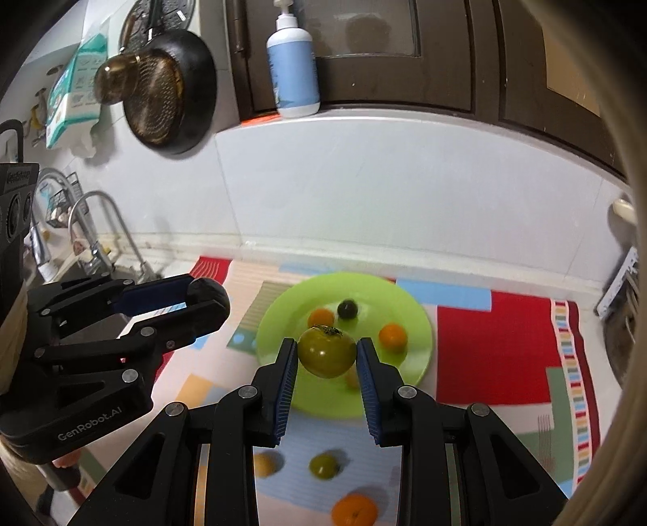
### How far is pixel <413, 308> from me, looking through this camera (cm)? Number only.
31.9

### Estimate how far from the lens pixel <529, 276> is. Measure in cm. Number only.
30.0

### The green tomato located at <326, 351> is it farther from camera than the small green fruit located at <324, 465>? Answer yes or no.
No.

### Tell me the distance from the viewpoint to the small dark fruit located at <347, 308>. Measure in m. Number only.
0.320

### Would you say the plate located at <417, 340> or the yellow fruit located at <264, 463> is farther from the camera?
plate

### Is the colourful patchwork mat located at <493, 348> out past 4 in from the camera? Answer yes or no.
Yes.

